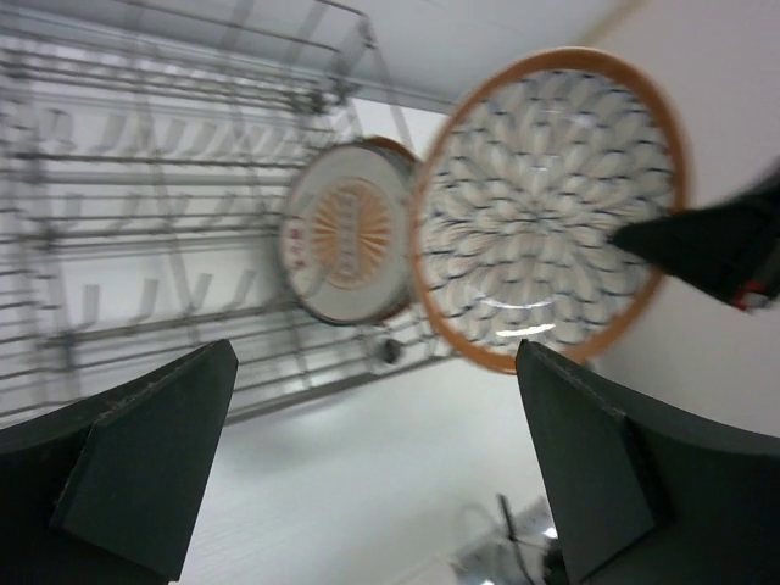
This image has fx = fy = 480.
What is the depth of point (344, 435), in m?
0.58
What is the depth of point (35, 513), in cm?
6.7
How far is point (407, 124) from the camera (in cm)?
84.6
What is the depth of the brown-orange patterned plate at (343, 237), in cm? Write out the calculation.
Actual size ~ 19.7 cm
Edge pixels: (343, 145), (345, 324)
Size in the image = sqrt((345 - 343)**2 + (324 - 145)**2) = 179 px
Depth = focal length * actual size / size in the image = 480 * 19.7 / 179 = 52.8 cm
